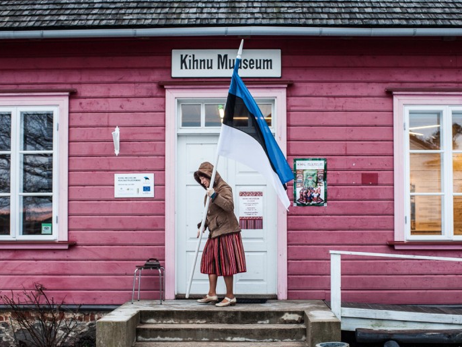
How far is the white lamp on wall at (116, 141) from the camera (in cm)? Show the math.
Edges: (116, 126), (116, 155)
True size ~ 38.4 cm
Size in the image = 155 - 126 = 29 px
Focal length ~ 610 px
Distance = focal length * true size / size in the image = 610 * 38.4 / 29 = 807.7 cm
